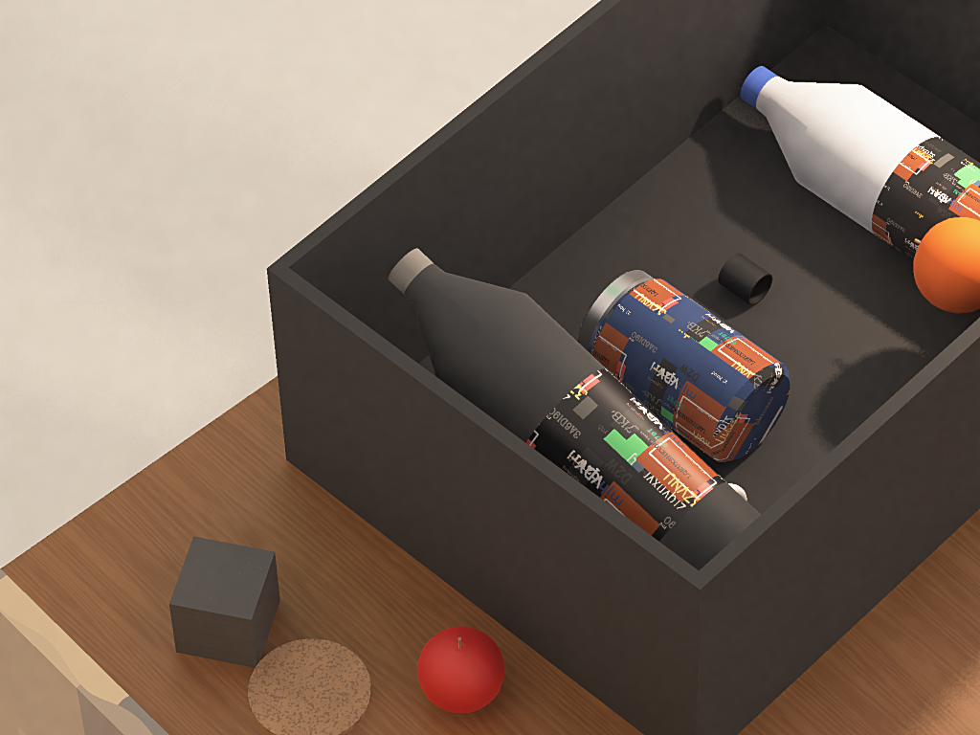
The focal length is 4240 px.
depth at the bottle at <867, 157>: 10.3 ft.
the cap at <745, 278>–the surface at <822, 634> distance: 1.1 ft.
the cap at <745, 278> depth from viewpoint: 10.3 ft.
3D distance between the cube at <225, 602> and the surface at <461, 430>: 0.7 ft.
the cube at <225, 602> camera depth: 9.7 ft.
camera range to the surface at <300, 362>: 9.8 ft.
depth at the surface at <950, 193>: 10.2 ft.
